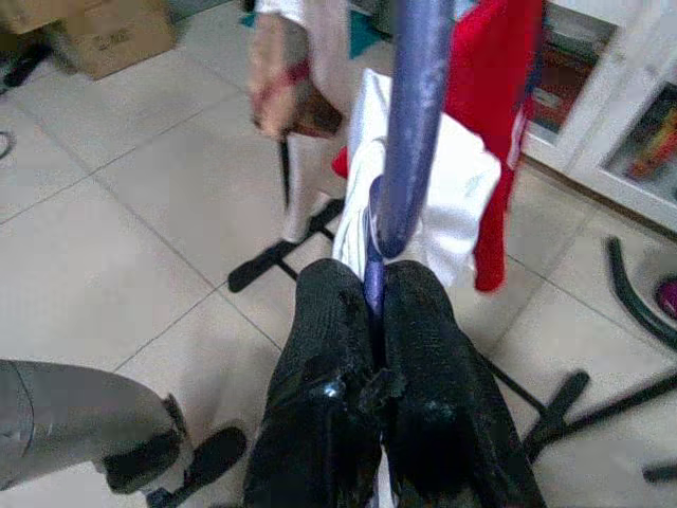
Which is closer to the camera if you compare point (119, 189) and point (141, 435)?
Answer:
point (141, 435)
whether point (563, 167) is farther from the viewer than point (666, 311)
Answer yes or no.
Answer:
yes
Tell me the distance between the camera and point (299, 292). Measure in metres. Digits only.
Answer:
0.082
Tell me the distance between the camera and point (248, 256). Measure in metres. Digits only.
Answer:
1.009
Is the camera more than 0.8 meters away from point (664, 180)? Answer yes or no.
Answer:
yes
